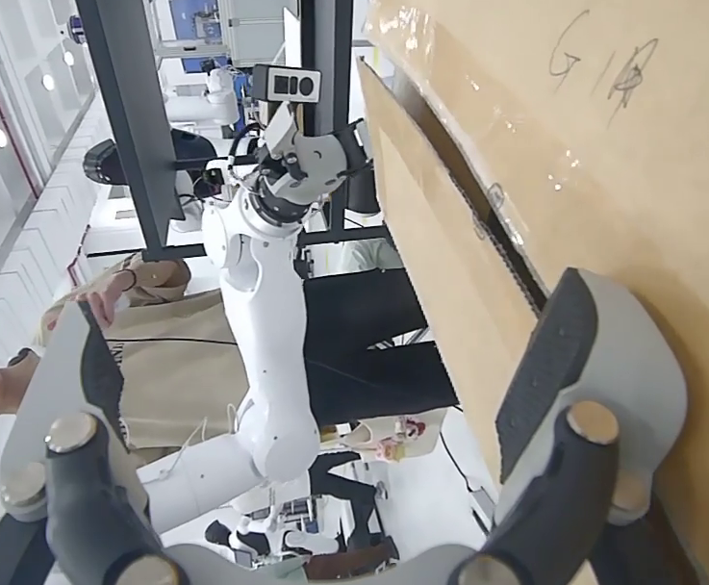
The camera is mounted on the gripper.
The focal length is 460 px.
Operator: How much deeper does point (522, 12) sit in the image than point (648, 100)? Report lengths in centimetres. Tell me briefly.
Robot: From the viewpoint, point (522, 12) is farther than point (648, 100) by approximately 3.8 centimeters.
Operator: I need to know: is the brown cardboard box at pixel (703, 34) over 3 centimeters from the camera?
Robot: yes
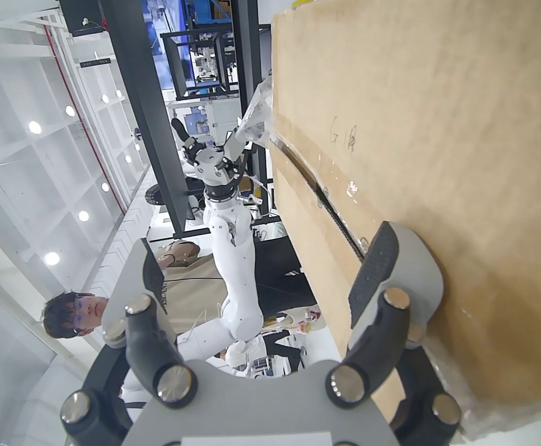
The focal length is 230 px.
Operator: How much deeper does point (70, 120) sit in the image than the box at pixel (428, 154)? Report lengths in centimetres. Tell me briefly.
Robot: From the viewpoint, point (70, 120) is farther than the box at pixel (428, 154) by approximately 409.3 centimeters.
Operator: I need to know: is point (32, 77) over 200 centimeters from the camera?
Robot: yes
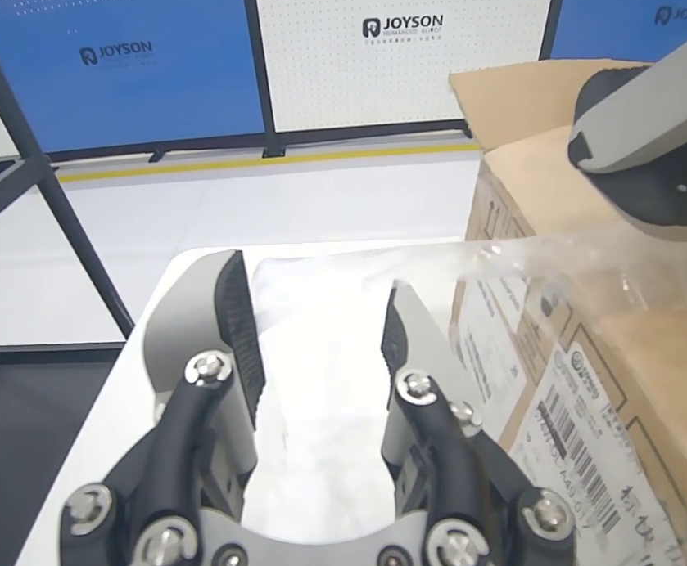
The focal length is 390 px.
Operator: How much deeper does point (637, 27) sit in the image than point (57, 397)? Report lengths in centimetres. Tell me briefly.
Robot: From the viewpoint, point (637, 27) is farther than point (57, 397) by approximately 154.6 centimeters.
Operator: I need to know: is point (128, 331) over 90 centimeters from the camera?
Robot: no
